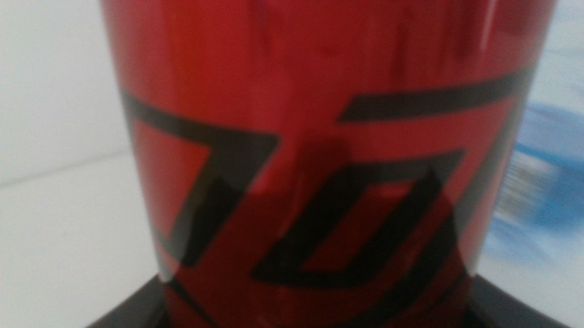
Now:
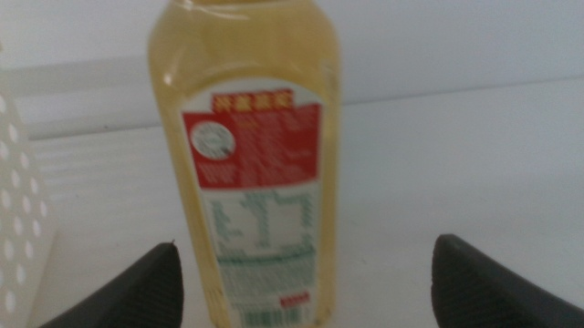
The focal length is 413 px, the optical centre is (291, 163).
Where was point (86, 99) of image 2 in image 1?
out of view
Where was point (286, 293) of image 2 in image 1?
out of view
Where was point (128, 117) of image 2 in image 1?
out of view
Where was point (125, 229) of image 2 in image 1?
out of view
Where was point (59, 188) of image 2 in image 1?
out of view
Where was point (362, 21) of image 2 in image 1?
out of view
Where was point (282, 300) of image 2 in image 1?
out of view
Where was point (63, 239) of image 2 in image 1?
out of view
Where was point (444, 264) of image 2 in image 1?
on the gripper
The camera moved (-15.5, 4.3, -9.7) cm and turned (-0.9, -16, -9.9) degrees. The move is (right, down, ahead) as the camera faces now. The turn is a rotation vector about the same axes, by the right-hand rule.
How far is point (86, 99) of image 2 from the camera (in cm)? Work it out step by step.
In image 1: out of view, so can't triangulate
Estimated depth ≈ 34.4 cm
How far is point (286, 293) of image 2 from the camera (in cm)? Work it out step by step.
In image 1: out of view, so can't triangulate
Estimated depth ≈ 17.4 cm
